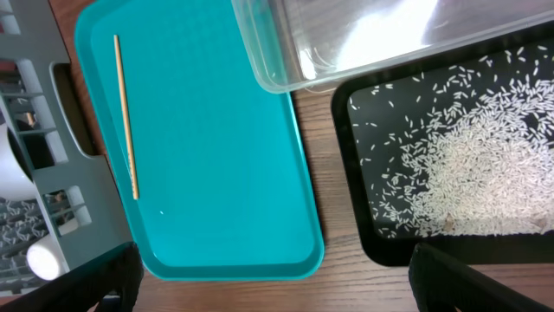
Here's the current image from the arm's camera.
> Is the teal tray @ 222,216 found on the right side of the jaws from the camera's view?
no
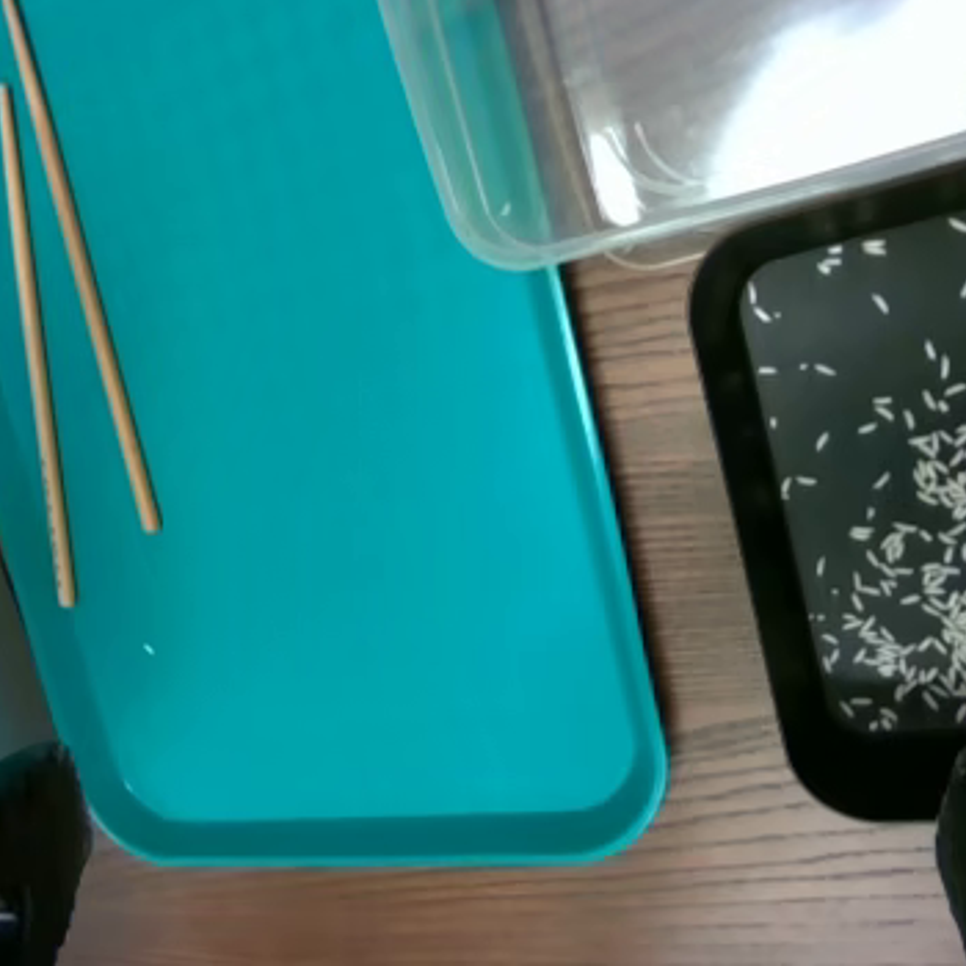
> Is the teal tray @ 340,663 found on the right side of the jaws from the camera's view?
no
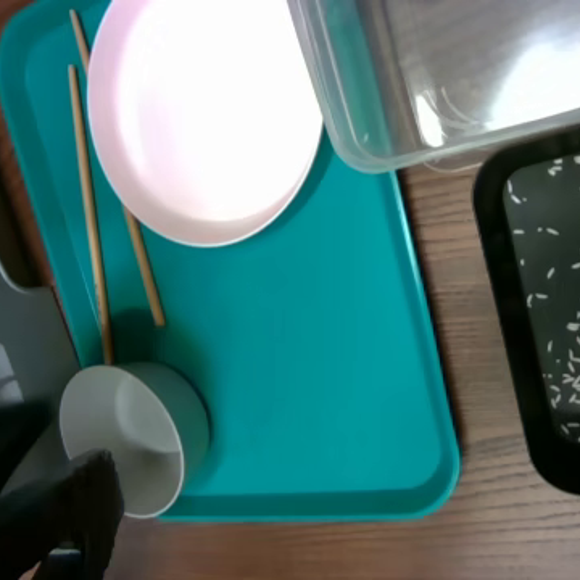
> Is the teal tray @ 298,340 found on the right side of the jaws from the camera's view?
no
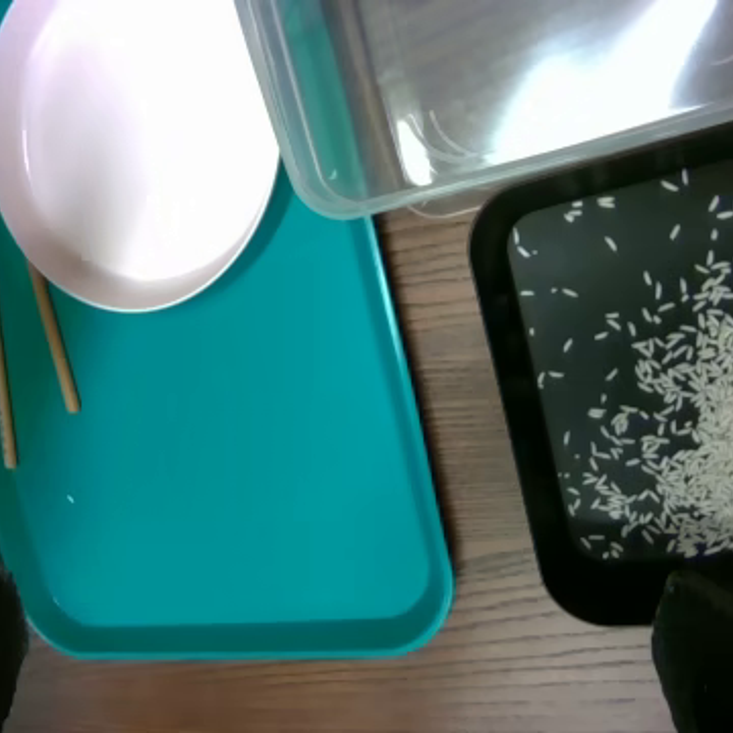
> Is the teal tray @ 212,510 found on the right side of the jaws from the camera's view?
no
